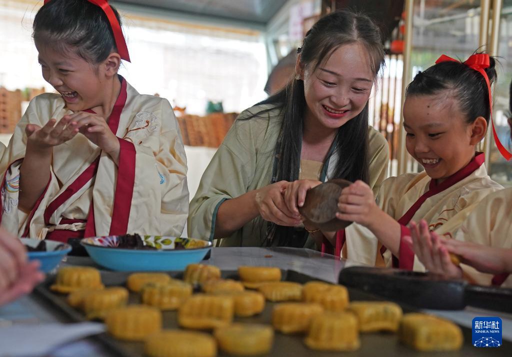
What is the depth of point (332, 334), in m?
0.639
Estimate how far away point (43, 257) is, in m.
0.937
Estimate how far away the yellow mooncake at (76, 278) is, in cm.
82.6
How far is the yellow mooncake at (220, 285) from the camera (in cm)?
82.9
